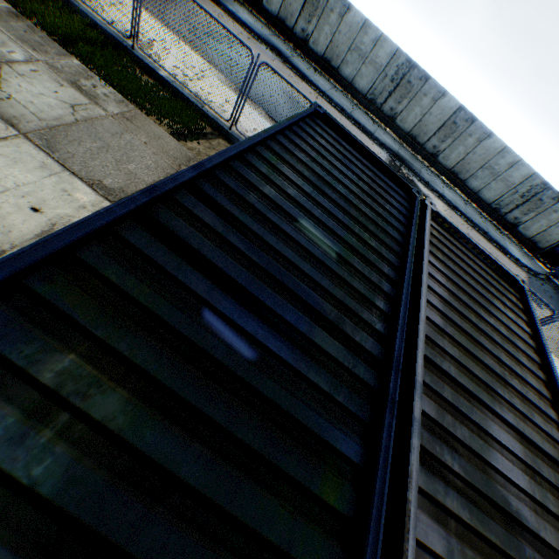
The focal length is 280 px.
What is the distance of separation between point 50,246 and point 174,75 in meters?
9.91

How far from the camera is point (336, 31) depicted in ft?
54.9

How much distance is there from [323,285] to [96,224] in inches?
72.8

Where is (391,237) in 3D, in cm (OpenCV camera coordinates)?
(158, -60, 394)

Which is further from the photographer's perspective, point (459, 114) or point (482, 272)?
point (459, 114)

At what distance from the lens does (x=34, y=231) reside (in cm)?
443

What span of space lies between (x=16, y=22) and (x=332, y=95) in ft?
47.6

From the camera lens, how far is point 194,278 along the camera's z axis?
200 cm

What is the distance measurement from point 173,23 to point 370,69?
11.7m

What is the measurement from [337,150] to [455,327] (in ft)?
10.6

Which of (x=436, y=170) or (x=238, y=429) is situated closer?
(x=238, y=429)

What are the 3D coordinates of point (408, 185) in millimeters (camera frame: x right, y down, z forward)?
(2368, -1726, 5137)

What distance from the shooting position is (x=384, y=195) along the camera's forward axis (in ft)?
15.1

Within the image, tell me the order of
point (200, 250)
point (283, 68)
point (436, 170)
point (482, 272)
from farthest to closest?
point (436, 170), point (283, 68), point (482, 272), point (200, 250)

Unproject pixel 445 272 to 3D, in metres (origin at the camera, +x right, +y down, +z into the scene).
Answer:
(2.48, -0.11, 4.16)

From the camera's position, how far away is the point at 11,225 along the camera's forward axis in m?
4.32

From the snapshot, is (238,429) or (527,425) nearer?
(238,429)

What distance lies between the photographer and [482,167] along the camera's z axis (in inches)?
702

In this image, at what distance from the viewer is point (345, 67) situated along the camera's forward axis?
17.6 m

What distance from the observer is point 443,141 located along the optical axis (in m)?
17.9

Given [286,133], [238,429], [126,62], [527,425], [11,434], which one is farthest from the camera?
[126,62]

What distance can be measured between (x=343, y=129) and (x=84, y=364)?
522 cm

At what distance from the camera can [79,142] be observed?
5.78m
